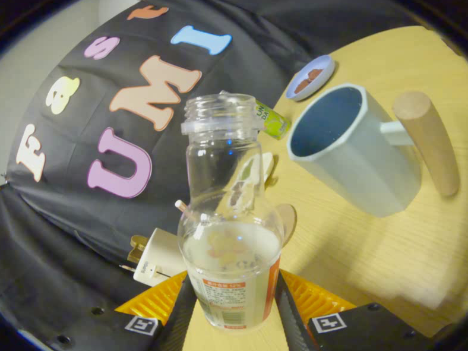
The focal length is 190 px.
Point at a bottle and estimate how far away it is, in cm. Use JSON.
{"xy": [229, 225], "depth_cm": 9.4}
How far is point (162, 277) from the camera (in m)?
0.351
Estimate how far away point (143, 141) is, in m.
0.683
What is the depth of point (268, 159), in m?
0.408
